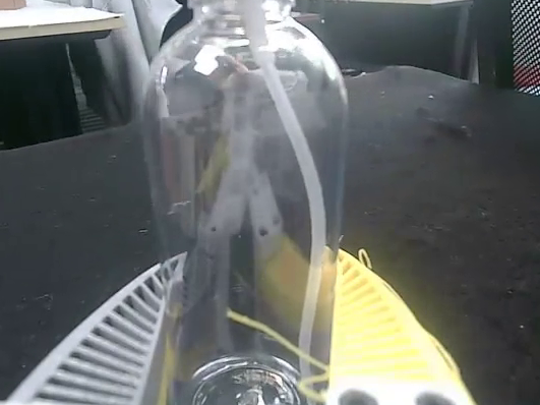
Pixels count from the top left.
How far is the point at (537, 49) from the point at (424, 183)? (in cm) 22.7 cm.
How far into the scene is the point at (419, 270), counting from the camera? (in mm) 206 mm.
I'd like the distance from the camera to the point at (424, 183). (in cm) 28.0 cm.
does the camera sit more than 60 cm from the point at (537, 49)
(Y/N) N.
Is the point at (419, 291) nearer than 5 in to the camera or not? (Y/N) N.
